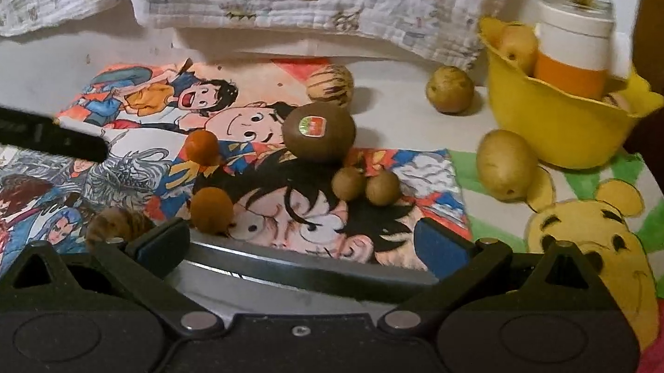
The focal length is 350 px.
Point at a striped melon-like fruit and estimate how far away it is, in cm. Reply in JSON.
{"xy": [332, 83], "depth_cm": 35.8}
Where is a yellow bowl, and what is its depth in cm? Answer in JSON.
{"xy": [572, 132], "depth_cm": 23.4}
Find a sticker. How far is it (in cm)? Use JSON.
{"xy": [311, 125], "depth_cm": 28.9}
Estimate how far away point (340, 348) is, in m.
0.049
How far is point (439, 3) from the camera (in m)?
0.343
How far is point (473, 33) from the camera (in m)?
0.358
